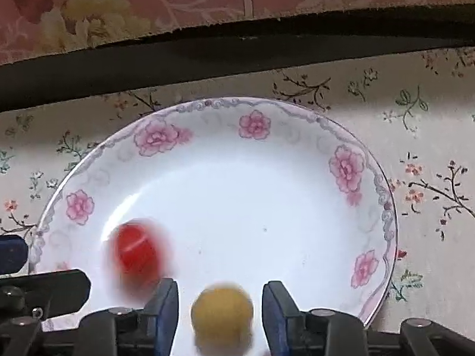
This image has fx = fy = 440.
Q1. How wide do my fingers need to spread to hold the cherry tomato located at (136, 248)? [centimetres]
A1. Approximately 2.2 centimetres.

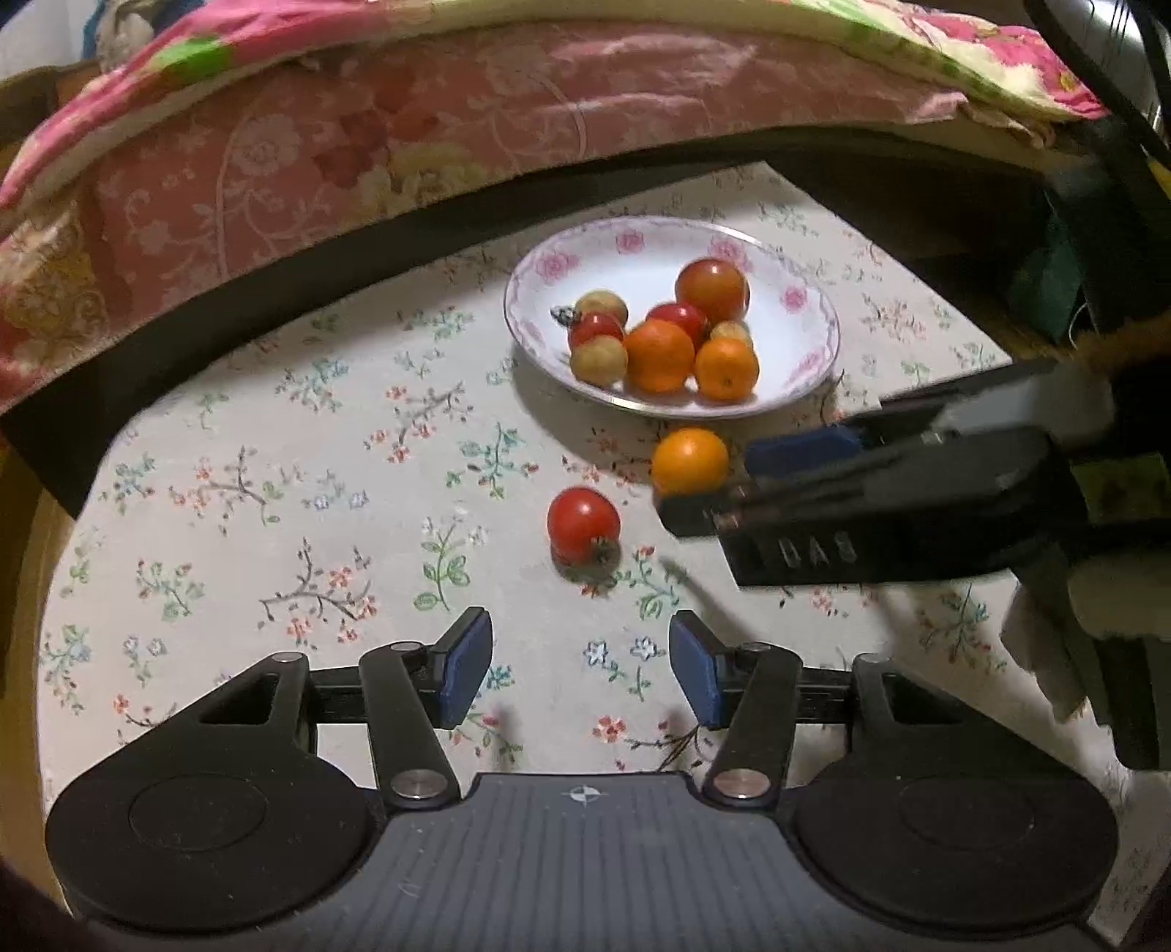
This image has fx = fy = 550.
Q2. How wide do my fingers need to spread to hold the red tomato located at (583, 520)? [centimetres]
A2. Approximately 2.8 centimetres.

